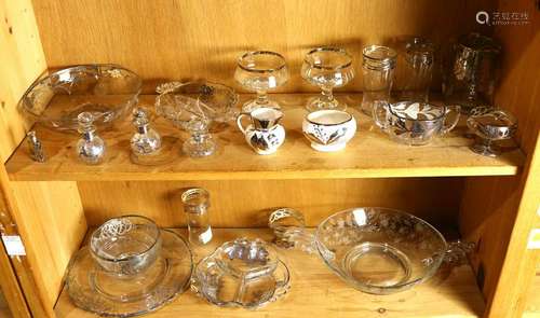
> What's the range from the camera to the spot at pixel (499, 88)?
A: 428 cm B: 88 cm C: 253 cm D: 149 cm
D
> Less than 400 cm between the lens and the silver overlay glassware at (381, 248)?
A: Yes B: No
A
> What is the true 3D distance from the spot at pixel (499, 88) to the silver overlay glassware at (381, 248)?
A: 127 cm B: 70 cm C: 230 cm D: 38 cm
D
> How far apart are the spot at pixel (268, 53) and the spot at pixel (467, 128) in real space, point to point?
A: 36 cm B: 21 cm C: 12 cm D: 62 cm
A
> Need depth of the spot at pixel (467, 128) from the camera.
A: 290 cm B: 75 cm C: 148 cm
C
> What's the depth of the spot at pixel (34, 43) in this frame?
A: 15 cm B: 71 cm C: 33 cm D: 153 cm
D
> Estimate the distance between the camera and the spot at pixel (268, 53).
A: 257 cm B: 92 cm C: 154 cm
C
